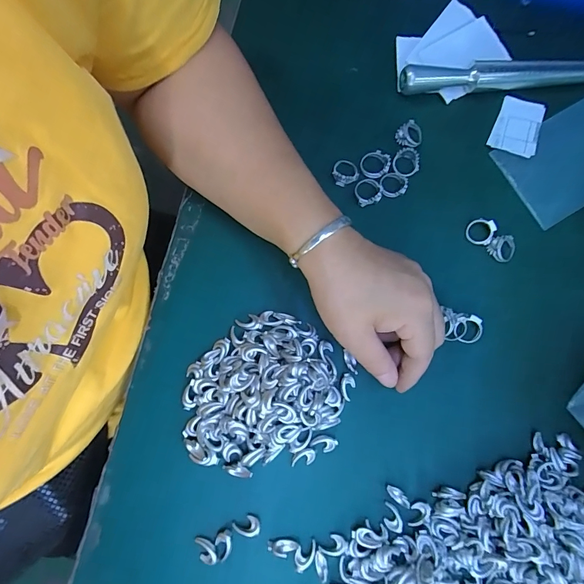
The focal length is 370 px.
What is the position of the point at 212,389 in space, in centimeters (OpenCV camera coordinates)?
(-5.8, 7.2, 26.9)

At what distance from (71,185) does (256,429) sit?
0.191m

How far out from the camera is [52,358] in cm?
18.9

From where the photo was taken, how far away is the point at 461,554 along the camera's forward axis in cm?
25.5

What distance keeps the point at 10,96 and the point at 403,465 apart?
12.07 inches

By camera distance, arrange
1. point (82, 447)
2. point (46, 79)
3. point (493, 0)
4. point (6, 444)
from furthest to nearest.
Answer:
point (493, 0) > point (82, 447) > point (6, 444) > point (46, 79)

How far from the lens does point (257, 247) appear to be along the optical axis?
0.291 m

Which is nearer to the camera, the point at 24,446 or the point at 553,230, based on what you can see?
the point at 24,446

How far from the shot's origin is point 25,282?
16.7cm

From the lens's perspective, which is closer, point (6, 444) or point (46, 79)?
point (46, 79)

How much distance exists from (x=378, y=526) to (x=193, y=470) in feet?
0.455

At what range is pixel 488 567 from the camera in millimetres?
255

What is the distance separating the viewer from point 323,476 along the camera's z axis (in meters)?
0.269

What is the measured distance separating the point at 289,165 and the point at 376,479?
23.4 cm

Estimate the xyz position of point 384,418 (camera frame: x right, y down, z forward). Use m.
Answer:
(0.071, 0.097, 0.281)

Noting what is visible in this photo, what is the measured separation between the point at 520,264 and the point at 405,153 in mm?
130

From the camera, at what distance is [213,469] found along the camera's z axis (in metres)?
0.266

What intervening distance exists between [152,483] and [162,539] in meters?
0.039

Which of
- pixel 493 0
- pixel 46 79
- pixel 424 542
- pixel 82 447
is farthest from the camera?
pixel 493 0

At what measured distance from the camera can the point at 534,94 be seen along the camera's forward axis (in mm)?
316

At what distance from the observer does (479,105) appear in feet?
1.045

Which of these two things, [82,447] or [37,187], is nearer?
[37,187]

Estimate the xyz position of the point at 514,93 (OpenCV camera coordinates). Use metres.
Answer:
(0.192, -0.172, 0.317)
